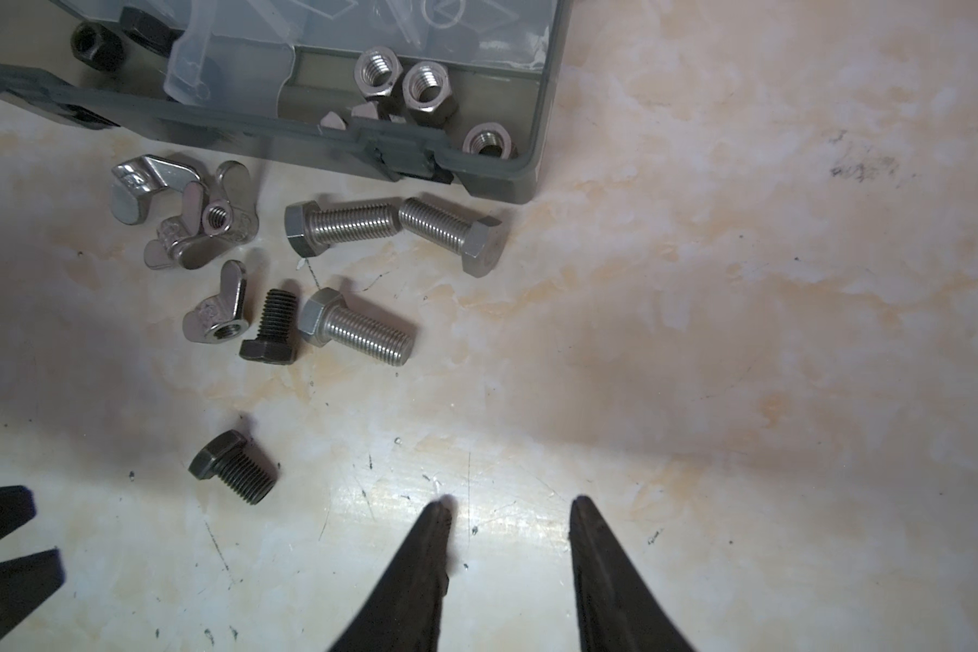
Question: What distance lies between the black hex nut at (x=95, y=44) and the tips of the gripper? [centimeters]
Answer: 34.3cm

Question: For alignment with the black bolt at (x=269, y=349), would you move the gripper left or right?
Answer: Left

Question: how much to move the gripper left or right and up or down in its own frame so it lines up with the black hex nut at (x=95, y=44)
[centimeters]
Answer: 25.0cm to the left, then 12.7cm up

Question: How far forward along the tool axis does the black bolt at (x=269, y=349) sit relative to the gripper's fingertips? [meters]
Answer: 0.091m

